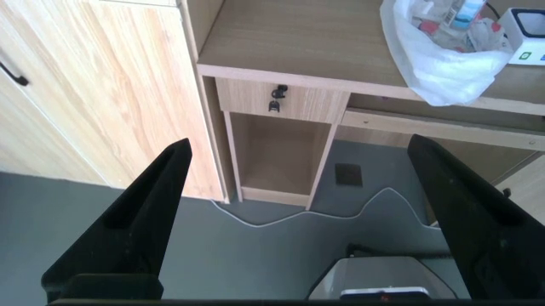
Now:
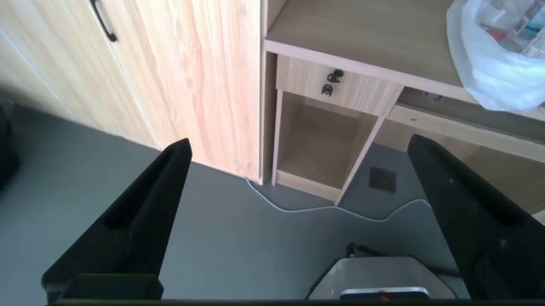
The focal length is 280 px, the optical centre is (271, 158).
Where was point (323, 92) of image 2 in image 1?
[270, 108]
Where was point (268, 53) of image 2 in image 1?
[205, 78]
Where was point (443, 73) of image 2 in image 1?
[386, 75]
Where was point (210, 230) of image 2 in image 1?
[182, 263]
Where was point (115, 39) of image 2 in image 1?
[26, 82]
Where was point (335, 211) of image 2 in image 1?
[309, 216]
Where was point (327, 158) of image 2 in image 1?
[290, 165]
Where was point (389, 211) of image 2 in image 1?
[359, 206]
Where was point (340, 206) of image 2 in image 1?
[311, 210]
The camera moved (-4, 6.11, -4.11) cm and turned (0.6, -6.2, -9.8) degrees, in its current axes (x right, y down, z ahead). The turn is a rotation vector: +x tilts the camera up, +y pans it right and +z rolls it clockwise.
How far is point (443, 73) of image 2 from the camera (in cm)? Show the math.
Same point in image 1: (386, 75)
Lens distortion: small
Corrected for the turn = (386, 75) rotated by (-0.6, 6.2, 9.8) degrees = (436, 98)
Disparity in y = 98 - 73 = 25 px
Pixels from centre = 98 - 158 = -60 px
Depth = (focal length * move down - pixels from centre * move ahead) / disparity = (280 * 6.11 - (-60) * (-4.11)) / 25 = (1710.8 - 246.6) / 25 = 1464.2 / 25 = 58.6 cm
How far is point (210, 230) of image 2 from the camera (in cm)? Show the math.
Same point in image 1: (182, 263)
Lens distortion: small
Corrected for the turn = (182, 263) rotated by (-0.6, 6.2, 9.8) degrees = (198, 249)
Disparity in y = 249 - 230 = 19 px
Pixels from centre = 249 - 158 = 91 px
Depth = (focal length * move down - pixels from centre * move ahead) / disparity = (280 * 6.11 - 91 * (-4.11)) / 19 = (1710.8 - (-374.01)) / 19 = 2084.81 / 19 = 109.7 cm
